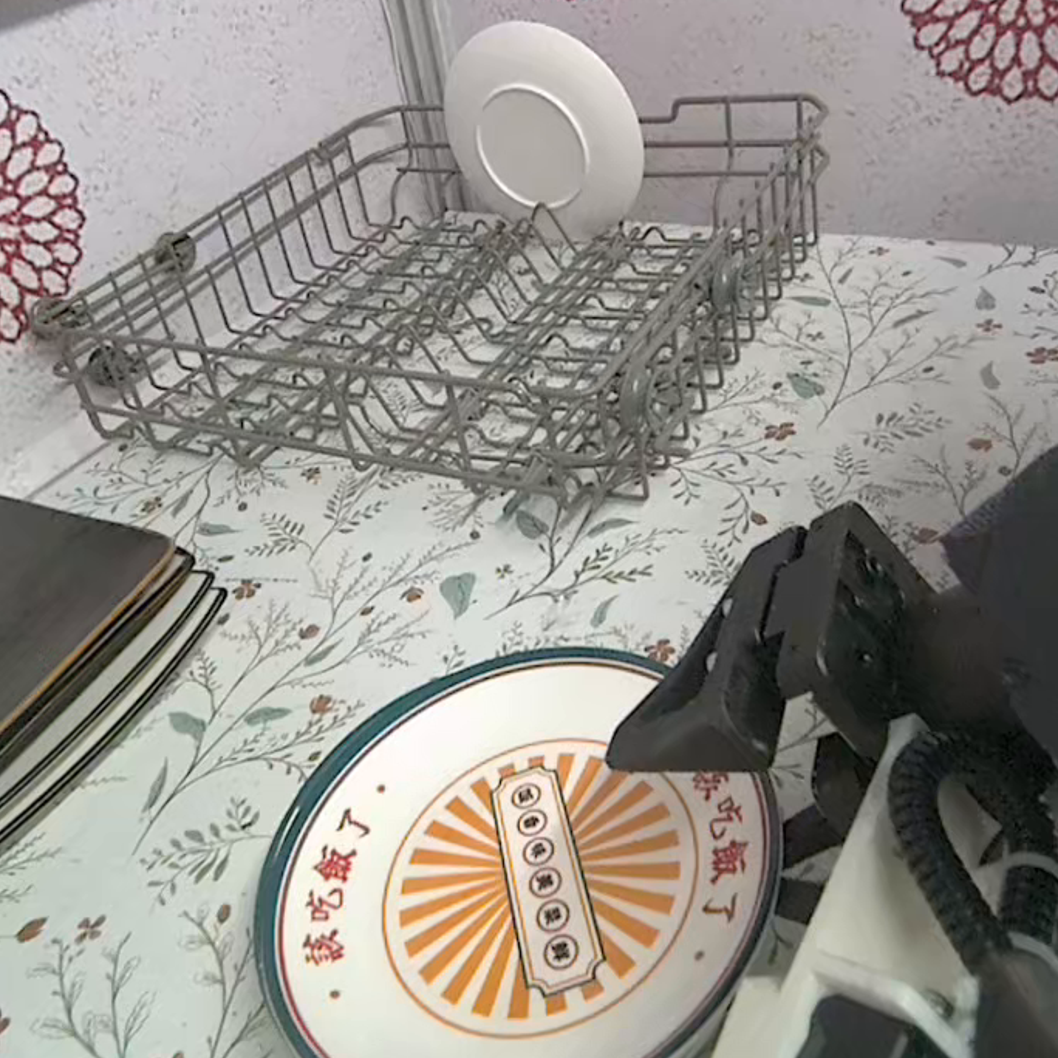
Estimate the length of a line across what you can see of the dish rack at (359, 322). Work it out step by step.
Physical span ≈ 53.3 cm
Edge pixels: (31, 324), (773, 302)
Span in the image = √((773 − 31)² + (324 − 302)²) = 742 px
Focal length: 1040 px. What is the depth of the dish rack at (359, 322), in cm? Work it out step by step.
Distance = focal length × physical span / span in the image = 1040 × 53.3 / 742 = 74.7 cm
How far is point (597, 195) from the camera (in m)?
0.799
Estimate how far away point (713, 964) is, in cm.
32.4
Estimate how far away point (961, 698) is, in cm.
24.4
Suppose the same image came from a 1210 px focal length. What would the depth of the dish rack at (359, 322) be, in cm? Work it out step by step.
Distance = focal length × physical span / span in the image = 1210 × 53.3 / 742 = 86.9 cm
